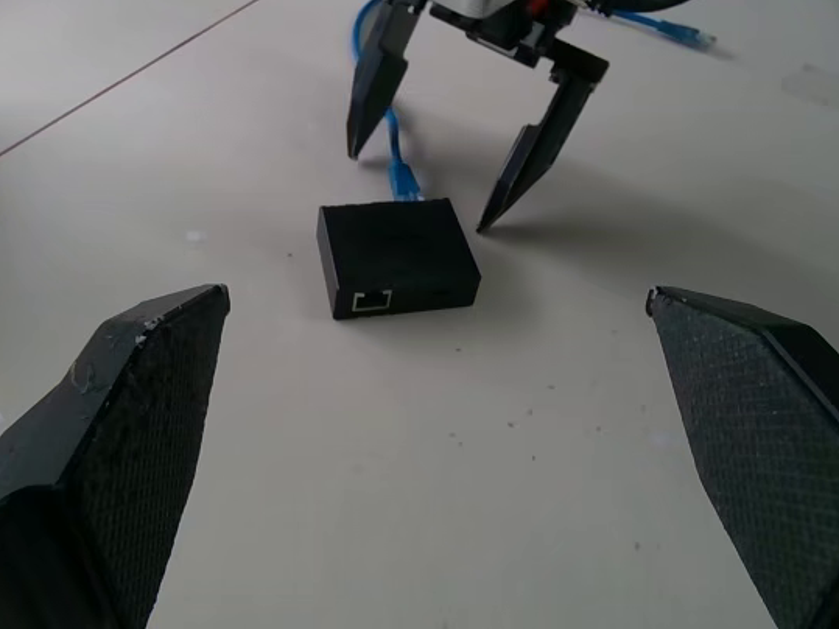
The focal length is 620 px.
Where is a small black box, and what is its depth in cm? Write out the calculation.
Location: (394, 256)
Edge pixels: (323, 264), (469, 249)
Size in pixels = sqrt((469 - 323)^2 + (264 - 249)^2) = 147 px
Physical size ≈ 5.8 cm
Distance from the camera = focal length * physical size / size in pixels = 620 * 5.8 / 147 = 24.5 cm
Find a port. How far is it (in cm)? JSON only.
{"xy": [368, 301], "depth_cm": 23.1}
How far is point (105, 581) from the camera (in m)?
0.062
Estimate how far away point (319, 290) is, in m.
0.241
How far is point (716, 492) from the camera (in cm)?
8.0
